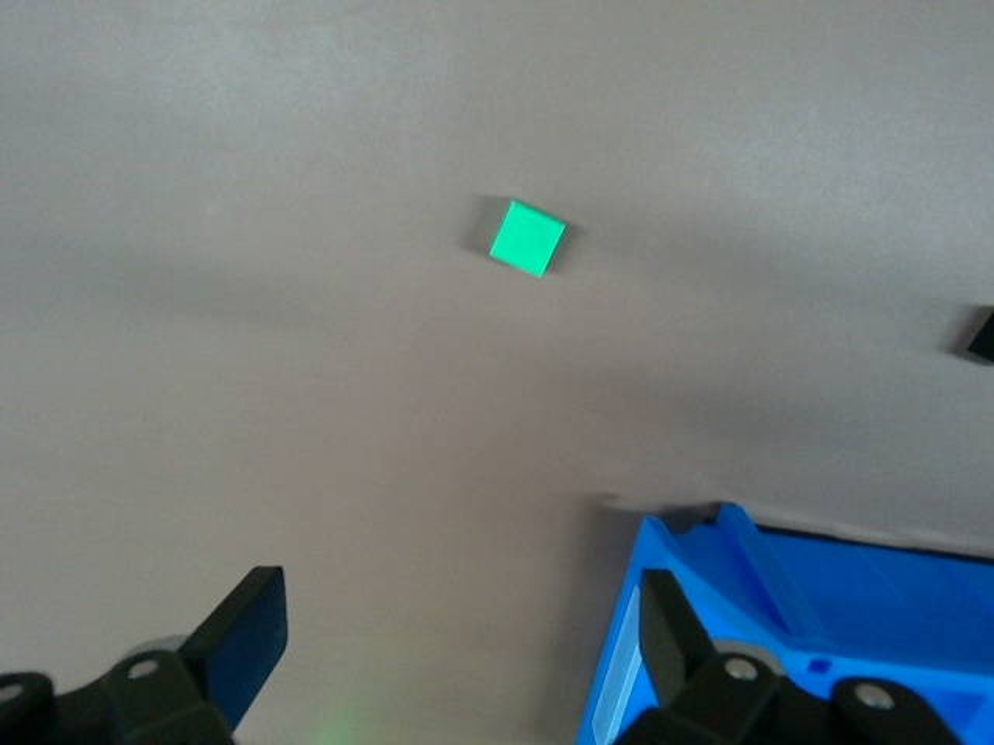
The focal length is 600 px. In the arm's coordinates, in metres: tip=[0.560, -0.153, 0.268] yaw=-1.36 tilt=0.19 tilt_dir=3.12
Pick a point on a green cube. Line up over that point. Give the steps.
Green cube: pixel (527, 236)
Spot straight below the gripper: (502, 359)
Error right in the image ≈ 0.019 m
Error up in the image ≈ 0.087 m
Image right, in the arm's axes = (cos(yaw), sin(yaw)) = (cos(-1.36), sin(-1.36)) = (0.209, -0.978)
Image up, in the arm's axes = (-sin(yaw), cos(yaw)) = (0.978, 0.209)
Move = error right × image right + error up × image up = 0.019 × (0.209, -0.978) + 0.087 × (0.978, 0.209) = (0.089, 0.000) m
Target = tip + move = (0.560, -0.153) + (0.089, 0.000) = (0.649, -0.153) m
Distance to move = √(0.089² + 0.000²) = 0.089 m
Lined up before moving (within 0.02 m)? 0.089 ≥ 0.02, so no
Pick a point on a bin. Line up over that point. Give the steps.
Bin: pixel (808, 623)
Spot straight below the gripper: (502, 359)
Error right in the image ≈ 0.186 m
Error up in the image ≈ -0.141 m
Image right, in the arm's axes = (cos(yaw), sin(yaw)) = (cos(-1.36), sin(-1.36)) = (0.209, -0.978)
Image up, in the arm's axes = (-sin(yaw), cos(yaw)) = (0.978, 0.209)
Move = error right × image right + error up × image up = 0.186 × (0.209, -0.978) + (-0.141) × (0.978, 0.209) = (-0.099, -0.211) m
Target = tip + move = (0.560, -0.153) + (-0.099, -0.211) = (0.461, -0.364) m
Distance to move = √((-0.099)² + (-0.211)²) = 0.233 m
Lined up before moving (within 0.02 m)? 0.233 ≥ 0.02, so no
